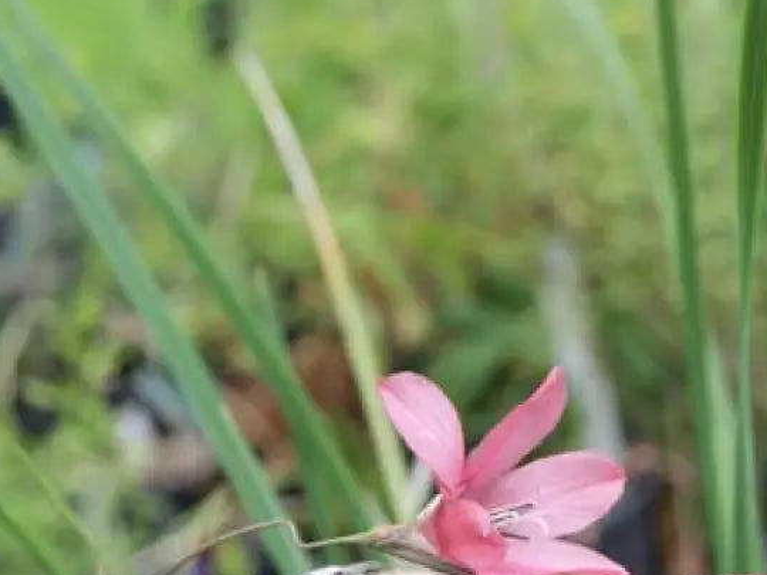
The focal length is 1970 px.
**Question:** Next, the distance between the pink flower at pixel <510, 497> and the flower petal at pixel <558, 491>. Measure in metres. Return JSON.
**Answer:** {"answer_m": 0.007}

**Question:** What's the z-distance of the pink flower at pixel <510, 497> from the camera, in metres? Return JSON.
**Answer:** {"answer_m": 0.260}

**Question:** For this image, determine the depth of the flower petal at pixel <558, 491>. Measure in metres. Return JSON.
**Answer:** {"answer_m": 0.262}

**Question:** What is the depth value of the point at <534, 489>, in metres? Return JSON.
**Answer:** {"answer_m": 0.261}

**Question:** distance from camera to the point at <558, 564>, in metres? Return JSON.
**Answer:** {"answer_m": 0.246}

